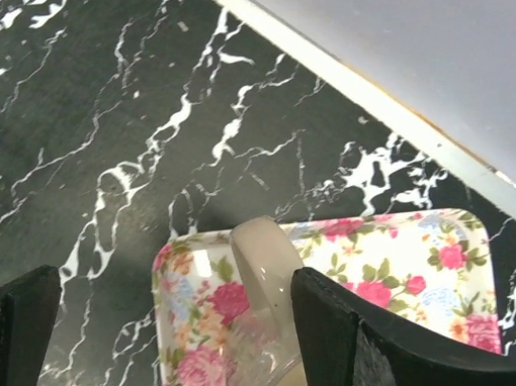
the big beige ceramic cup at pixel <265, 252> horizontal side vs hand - right
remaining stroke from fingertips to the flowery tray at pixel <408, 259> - 8 cm
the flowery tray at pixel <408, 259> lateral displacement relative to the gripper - right: 15 cm
